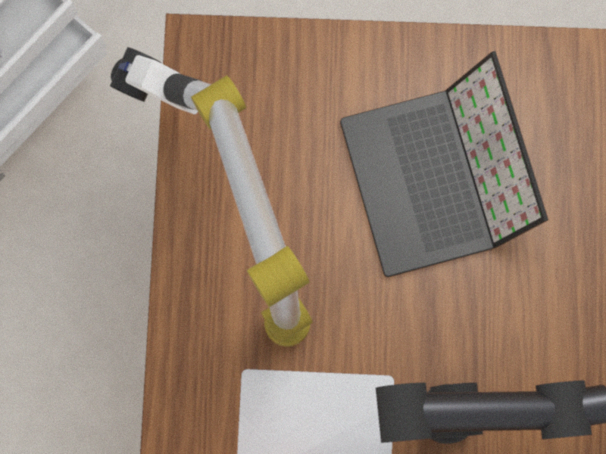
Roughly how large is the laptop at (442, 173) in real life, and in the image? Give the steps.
Actual size ~ 31.1 cm
Edges: (419, 98), (468, 255)
Size in the image = sqrt((468 - 419)**2 + (255 - 98)**2) = 164 px
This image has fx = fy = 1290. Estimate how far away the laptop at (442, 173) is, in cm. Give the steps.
Depth = focal length * actual size / size in the image = 1290 * 31.1 / 164 = 244.6 cm
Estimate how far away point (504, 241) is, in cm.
232.5
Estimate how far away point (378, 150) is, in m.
2.397
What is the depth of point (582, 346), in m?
2.343
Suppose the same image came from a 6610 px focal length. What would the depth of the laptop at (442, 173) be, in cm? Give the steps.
Depth = focal length * actual size / size in the image = 6610 * 31.1 / 164 = 1253.5 cm
